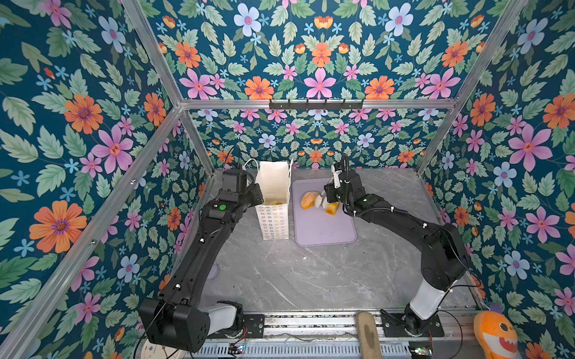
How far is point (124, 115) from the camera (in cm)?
69.4
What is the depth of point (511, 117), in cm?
72.1
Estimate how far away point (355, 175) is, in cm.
67.9
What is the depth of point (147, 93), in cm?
79.0
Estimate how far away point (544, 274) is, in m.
0.631
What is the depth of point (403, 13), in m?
0.710
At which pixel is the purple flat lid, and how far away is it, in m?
(214, 271), 0.862 m
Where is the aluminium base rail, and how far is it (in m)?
(311, 335), 0.746 m
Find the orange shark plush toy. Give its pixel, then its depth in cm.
(496, 335), 66.3 cm
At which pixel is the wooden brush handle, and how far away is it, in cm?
(370, 344), 69.1 cm
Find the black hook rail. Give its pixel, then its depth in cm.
(289, 105), 93.1 cm
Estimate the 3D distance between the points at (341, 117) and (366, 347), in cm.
89.5
